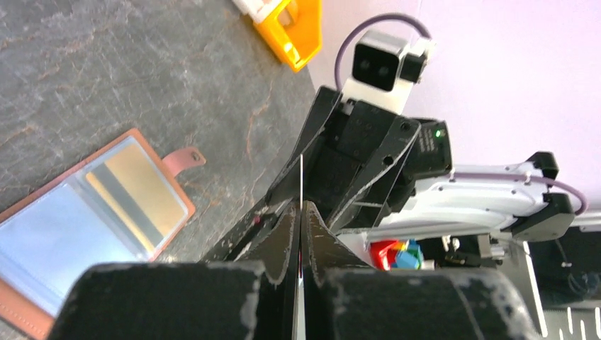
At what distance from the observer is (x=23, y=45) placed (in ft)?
0.723

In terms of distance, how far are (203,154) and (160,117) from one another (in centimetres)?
6.6

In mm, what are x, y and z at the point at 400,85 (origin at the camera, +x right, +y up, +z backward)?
(84, 76, -270)

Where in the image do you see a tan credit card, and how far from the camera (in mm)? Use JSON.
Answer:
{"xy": [139, 190], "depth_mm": 272}

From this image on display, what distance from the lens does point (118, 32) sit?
289 millimetres

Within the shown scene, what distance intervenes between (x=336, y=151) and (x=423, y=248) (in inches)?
48.49

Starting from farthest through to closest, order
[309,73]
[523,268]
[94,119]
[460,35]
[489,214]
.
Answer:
[523,268] → [309,73] → [460,35] → [489,214] → [94,119]

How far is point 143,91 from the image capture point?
0.302 meters

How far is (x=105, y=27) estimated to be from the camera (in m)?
0.279

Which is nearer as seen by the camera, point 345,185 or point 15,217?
point 15,217

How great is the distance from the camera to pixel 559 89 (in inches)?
23.40

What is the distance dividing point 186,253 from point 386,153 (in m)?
0.223

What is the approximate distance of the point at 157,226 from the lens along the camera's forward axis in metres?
0.282

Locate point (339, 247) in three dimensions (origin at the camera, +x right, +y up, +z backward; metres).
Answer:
(0.010, -0.022, -0.090)

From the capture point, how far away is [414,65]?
251mm

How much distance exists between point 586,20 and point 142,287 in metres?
0.774

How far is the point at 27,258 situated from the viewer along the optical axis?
19.5 centimetres

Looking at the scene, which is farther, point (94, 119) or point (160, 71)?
point (160, 71)
